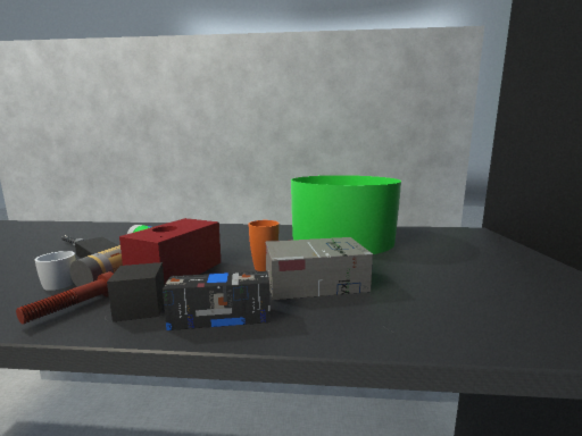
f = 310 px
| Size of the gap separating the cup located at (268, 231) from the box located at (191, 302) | 11.1 centimetres |
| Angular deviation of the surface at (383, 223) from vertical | 2 degrees |
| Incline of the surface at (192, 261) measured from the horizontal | 90 degrees |
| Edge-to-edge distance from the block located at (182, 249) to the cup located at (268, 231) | 5.8 centimetres |
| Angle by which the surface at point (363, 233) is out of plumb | 2 degrees |
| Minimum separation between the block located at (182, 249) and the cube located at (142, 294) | 1.3 centimetres |
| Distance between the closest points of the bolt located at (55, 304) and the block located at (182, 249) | 2.3 centimetres |
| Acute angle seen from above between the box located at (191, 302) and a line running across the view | 8 degrees |
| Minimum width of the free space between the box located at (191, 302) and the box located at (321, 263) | 2.0 centimetres |
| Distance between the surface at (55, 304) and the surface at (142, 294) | 10.3 centimetres |
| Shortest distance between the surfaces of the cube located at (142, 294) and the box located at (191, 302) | 1.6 centimetres |
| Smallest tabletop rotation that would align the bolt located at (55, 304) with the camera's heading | 31 degrees |
